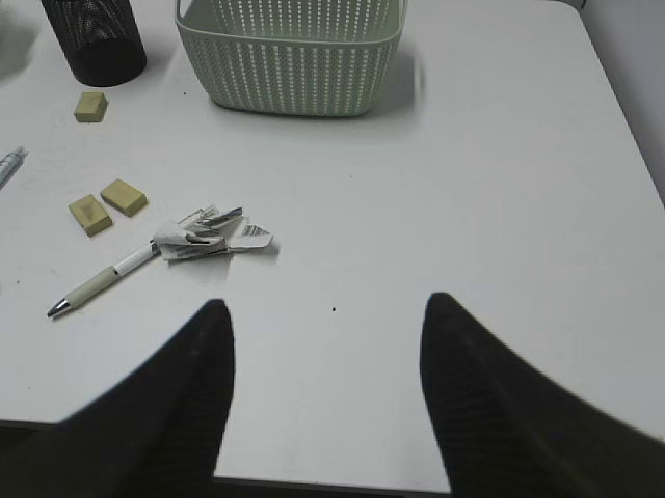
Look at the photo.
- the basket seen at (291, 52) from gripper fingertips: 36.7 cm.
